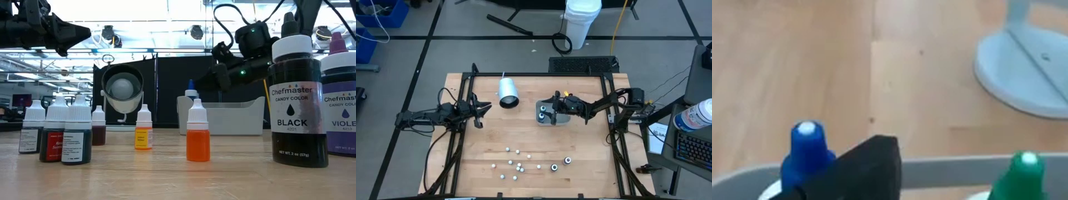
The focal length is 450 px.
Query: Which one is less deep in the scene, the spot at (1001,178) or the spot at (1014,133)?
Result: the spot at (1001,178)
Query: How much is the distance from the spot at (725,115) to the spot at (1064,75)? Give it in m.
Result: around 0.219 metres
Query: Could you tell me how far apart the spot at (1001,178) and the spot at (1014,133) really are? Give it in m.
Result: around 0.193 metres
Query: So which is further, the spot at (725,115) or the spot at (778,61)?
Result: the spot at (778,61)
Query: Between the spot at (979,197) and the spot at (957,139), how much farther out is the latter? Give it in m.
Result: around 0.162 metres
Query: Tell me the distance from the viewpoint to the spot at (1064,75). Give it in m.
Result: around 0.301 metres
